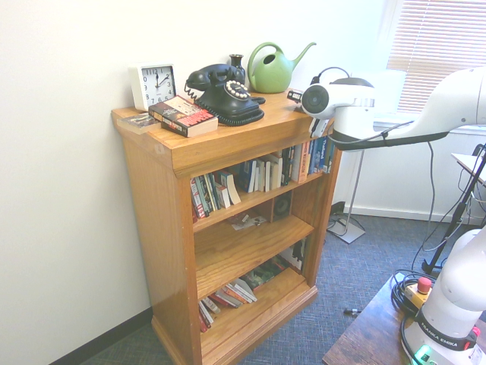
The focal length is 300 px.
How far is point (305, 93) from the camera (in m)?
0.75
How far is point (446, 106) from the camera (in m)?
0.58
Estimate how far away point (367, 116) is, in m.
0.73
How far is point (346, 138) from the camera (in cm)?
74.6
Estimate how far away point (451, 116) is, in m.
0.59
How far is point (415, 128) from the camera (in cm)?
64.2
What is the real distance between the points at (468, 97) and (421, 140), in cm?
11.5
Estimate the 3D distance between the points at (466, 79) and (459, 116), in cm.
6.8
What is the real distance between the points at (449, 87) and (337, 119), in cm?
24.3
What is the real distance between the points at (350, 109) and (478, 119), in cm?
25.2
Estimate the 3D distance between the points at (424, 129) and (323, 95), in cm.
22.9
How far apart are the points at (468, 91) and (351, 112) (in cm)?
23.1
